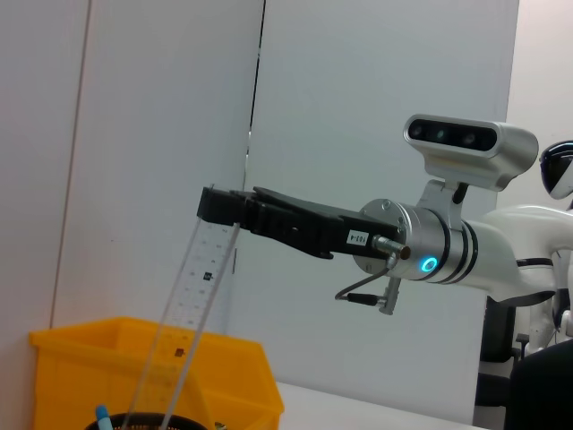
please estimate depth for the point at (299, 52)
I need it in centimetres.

about 91.4 cm

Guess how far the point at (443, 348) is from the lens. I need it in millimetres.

about 808 mm

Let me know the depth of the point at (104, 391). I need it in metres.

about 0.494 m

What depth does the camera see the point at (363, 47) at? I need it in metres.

about 0.876 m

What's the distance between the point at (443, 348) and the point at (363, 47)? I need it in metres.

about 0.482 m

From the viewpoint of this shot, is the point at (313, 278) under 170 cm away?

yep

